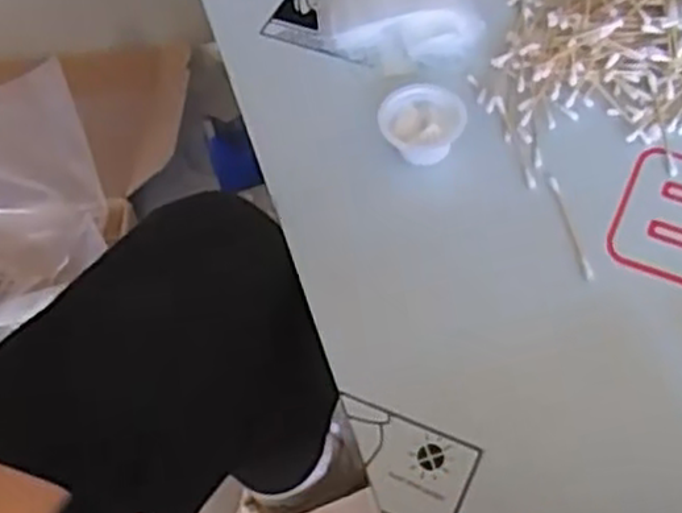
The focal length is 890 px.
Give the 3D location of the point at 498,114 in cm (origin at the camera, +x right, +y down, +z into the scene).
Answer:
(10.3, -9.3, 56.9)

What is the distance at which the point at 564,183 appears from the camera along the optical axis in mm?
542

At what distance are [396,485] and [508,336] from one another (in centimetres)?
11.1

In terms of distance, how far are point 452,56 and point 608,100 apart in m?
0.110

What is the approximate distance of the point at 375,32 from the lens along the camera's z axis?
60.5cm

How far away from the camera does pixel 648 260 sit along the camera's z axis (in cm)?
51.0

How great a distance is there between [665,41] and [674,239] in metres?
0.138

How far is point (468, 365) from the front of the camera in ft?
1.690

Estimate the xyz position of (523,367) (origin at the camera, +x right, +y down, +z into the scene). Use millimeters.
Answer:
(104, 62, 503)

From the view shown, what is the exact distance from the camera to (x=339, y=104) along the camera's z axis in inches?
24.13

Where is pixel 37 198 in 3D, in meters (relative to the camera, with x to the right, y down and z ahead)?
(-0.342, -0.067, 1.032)

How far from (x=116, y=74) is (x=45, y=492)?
100.7 centimetres

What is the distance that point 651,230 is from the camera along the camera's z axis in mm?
523

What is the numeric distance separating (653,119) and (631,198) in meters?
0.061

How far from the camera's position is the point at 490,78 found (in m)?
0.597

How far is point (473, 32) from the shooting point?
0.597 m

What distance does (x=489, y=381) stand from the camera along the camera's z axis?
50.7 cm

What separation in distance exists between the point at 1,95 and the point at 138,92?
0.632 ft
